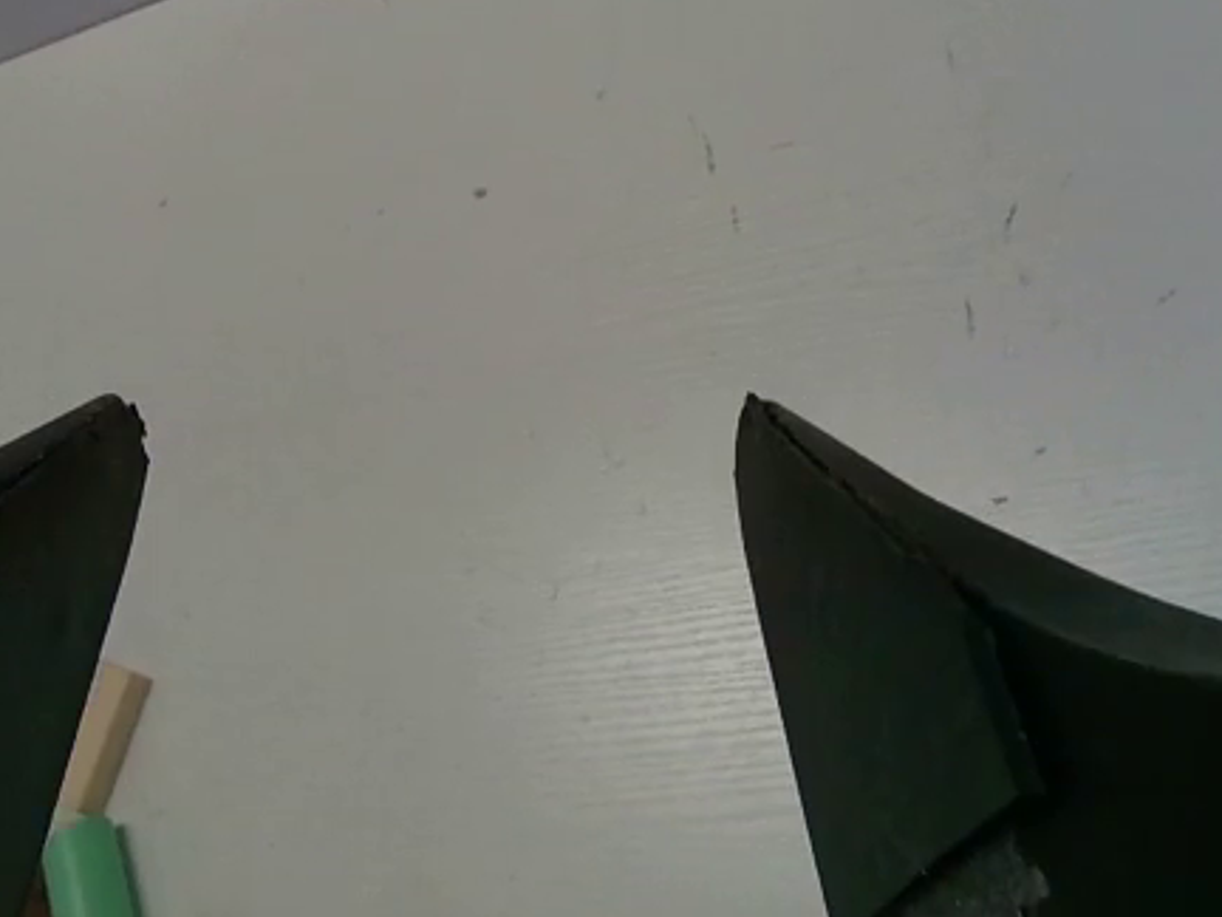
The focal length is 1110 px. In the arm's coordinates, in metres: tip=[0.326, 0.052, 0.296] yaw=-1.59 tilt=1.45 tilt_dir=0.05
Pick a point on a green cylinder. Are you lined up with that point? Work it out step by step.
Green cylinder: at (83, 858)
Going straight down, the gripper lands at: (838, 749)
Offset right in the picture ≈ -0.298 m
Offset up in the picture ≈ -0.029 m
Picture right, in the arm's axes = (cos(yaw), sin(yaw)) = (cos(-1.59), sin(-1.59)) = (-0.019, -1.000)
Picture up, in the arm's axes = (-sin(yaw), cos(yaw)) = (1.000, -0.019)
Move = offset right × picture right + offset up × picture up = -0.298 × (-0.019, -1.000) + (-0.029) × (1.000, -0.019) = (-0.023, 0.299) m
New position = tip + move = (0.326, 0.052) + (-0.023, 0.299) = (0.303, 0.351) m
Length of the move = √((-0.023)² + 0.299²) = 0.300 m
Lined up (within 0.02 m)? 0.300 ≥ 0.02, so no
